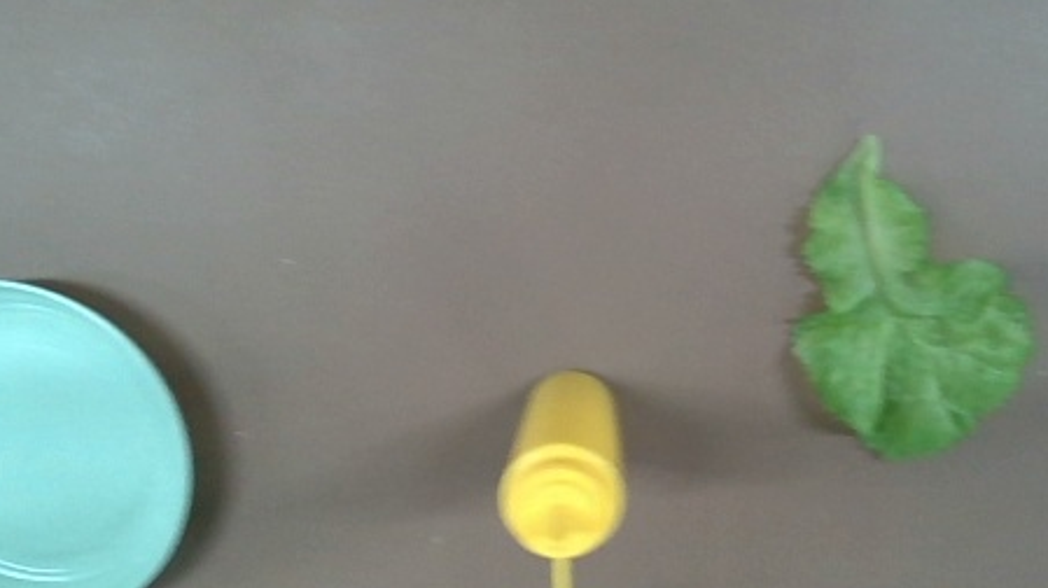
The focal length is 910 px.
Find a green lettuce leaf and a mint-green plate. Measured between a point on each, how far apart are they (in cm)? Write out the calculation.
Green lettuce leaf: pixel (916, 351), depth ≈ 48.0 cm
Mint-green plate: pixel (12, 458), depth ≈ 50.9 cm
Offset in the image plane ≈ 50.5 cm
Depth offset = 50.9 - 48.0 = 2.9 cm
Distance = √(offset in the image plane² + depth offset²) = √(50.5² + 2.9²) = 50.6 cm
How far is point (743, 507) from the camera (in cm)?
51.2
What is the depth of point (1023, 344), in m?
0.478
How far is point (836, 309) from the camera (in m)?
0.474
